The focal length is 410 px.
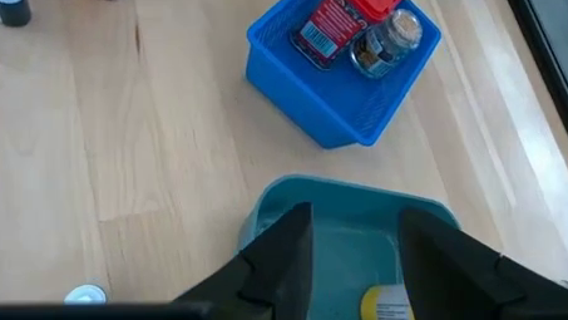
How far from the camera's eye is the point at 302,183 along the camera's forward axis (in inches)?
9.88

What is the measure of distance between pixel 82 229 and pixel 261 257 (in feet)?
0.67

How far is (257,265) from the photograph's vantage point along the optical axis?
0.07m

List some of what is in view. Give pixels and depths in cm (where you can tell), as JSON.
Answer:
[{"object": "red-capped jar", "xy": [349, 4], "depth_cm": 28.5}, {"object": "yellow label", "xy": [389, 310], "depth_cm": 26.4}, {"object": "clear round container", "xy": [393, 34]}, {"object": "blue plastic basket", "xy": [324, 98]}, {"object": "teal plastic bin", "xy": [342, 244], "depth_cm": 30.4}]

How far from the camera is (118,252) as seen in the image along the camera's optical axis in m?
0.25

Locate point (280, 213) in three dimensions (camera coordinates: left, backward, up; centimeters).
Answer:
(0.2, -27.9, -3.6)

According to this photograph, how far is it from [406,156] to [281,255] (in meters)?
0.31

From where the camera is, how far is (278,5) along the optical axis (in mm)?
281

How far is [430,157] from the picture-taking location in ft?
1.22

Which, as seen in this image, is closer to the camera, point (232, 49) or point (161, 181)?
point (161, 181)

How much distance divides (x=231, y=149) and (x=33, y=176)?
11.8 cm

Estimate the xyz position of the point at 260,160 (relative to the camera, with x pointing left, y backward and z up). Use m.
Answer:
(0.017, -0.303, 0.000)

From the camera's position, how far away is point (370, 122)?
0.994 ft

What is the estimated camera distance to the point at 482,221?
0.37 meters

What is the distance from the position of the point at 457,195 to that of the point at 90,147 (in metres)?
0.30

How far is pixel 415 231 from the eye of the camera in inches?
3.49

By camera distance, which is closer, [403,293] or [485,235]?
[403,293]

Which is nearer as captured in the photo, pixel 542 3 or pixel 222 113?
pixel 222 113
